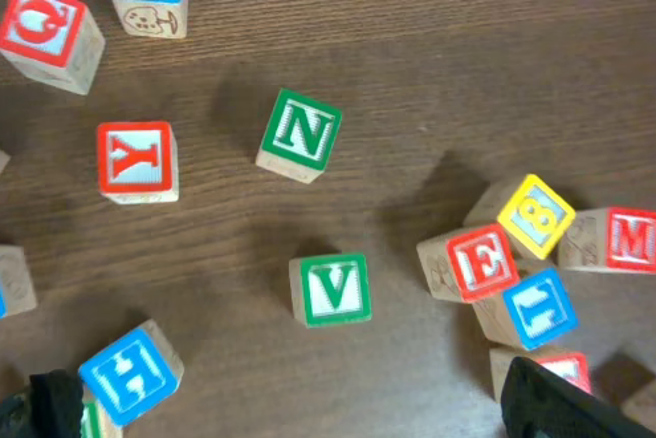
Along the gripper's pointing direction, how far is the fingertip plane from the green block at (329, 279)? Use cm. The green block at (329, 279): 9.2 centimeters.
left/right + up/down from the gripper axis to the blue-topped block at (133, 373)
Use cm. Move 5.9 centimeters to the left and 5.5 centimeters down.
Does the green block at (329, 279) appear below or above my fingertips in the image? The green block at (329, 279) appears above the fingertips in the image.
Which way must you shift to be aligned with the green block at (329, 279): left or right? The green block at (329, 279)? right.
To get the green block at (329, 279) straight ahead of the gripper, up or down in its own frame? For pointing at the green block at (329, 279), the required vertical shift in the gripper's own frame is down.
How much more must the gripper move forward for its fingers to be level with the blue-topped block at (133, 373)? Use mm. Still 63 millimeters.
